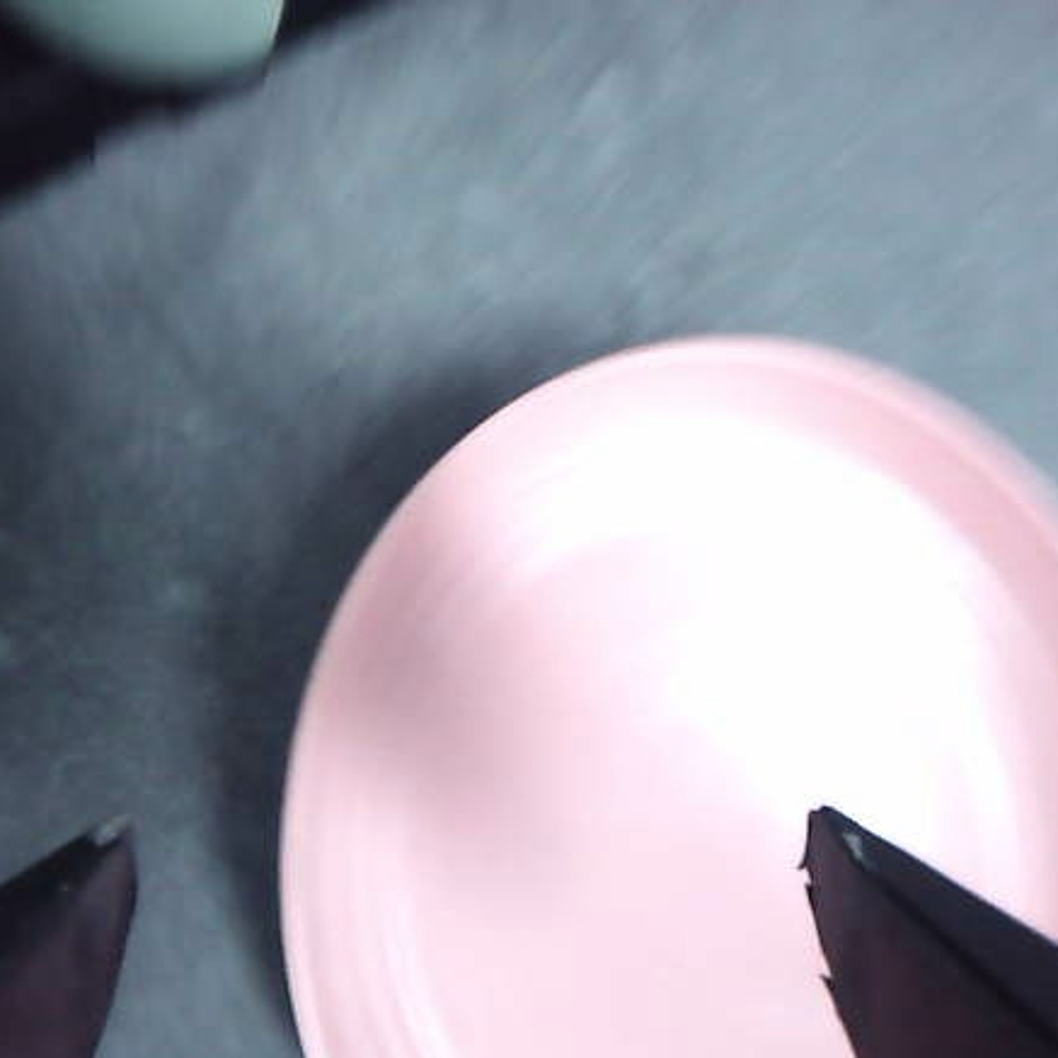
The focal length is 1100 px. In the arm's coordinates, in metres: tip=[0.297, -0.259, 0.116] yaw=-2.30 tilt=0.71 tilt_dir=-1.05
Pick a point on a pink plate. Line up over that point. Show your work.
Pink plate: pixel (727, 587)
Where the gripper would land: (366, 876)
Gap right in the picture ≈ 0.078 m
Gap up in the picture ≈ 0.061 m
Picture right, in the arm's axes = (cos(yaw), sin(yaw)) = (cos(-2.30), sin(-2.30)) = (-0.666, -0.746)
Picture up, in the arm's axes = (-sin(yaw), cos(yaw)) = (0.746, -0.666)
Move = gap right × picture right + gap up × picture up = 0.078 × (-0.666, -0.746) + 0.061 × (0.746, -0.666) = (-0.006, -0.099) m
Goal = tip + move = (0.297, -0.259) + (-0.006, -0.099) = (0.291, -0.358) m
Distance to move = √((-0.006)² + (-0.099)²) = 0.099 m
Lined up before the move (within 0.02 m)? 0.099 ≥ 0.02, so no
